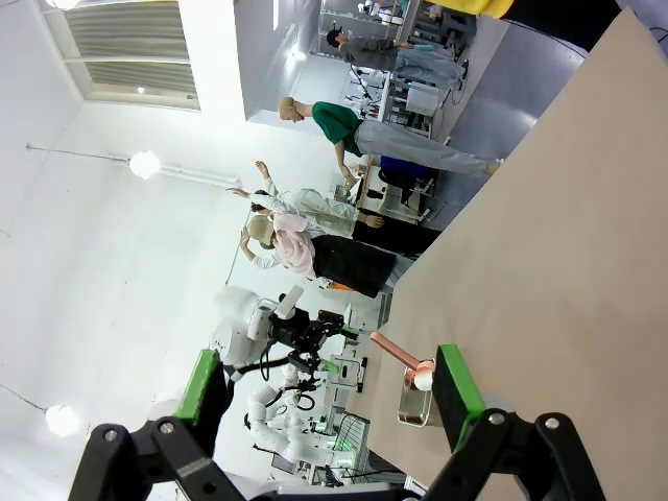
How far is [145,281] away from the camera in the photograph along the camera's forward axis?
3818mm

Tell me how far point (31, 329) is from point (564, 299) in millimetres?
4628

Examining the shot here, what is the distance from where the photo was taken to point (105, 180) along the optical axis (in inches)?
159.39

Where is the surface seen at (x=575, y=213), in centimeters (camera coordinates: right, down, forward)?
(29.8, -5.5, 40.2)

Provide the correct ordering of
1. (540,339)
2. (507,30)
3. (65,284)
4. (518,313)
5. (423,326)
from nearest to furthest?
(540,339) < (518,313) < (423,326) < (507,30) < (65,284)

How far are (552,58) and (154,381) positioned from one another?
4404 mm

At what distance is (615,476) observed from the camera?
223 mm

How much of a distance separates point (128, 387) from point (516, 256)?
3.969 meters

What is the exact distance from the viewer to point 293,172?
4.308m

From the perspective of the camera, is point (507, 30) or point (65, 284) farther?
point (65, 284)

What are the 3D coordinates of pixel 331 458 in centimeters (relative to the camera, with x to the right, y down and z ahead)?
(-2.2, 115.2, 196.0)

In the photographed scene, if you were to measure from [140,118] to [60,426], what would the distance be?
3576 millimetres

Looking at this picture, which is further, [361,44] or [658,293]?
[361,44]

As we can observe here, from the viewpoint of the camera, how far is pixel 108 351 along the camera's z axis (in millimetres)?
3441

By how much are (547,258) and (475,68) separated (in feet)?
12.287

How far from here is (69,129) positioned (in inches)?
136.59

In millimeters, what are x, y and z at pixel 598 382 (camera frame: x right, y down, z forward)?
(259, 123, 294)

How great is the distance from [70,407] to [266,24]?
14.758ft

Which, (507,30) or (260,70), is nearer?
(507,30)

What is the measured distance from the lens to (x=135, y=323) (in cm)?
363.0

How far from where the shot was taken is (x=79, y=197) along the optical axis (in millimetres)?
3754

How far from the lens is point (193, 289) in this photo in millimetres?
3930

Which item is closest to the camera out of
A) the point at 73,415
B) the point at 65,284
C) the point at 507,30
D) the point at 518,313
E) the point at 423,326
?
the point at 518,313
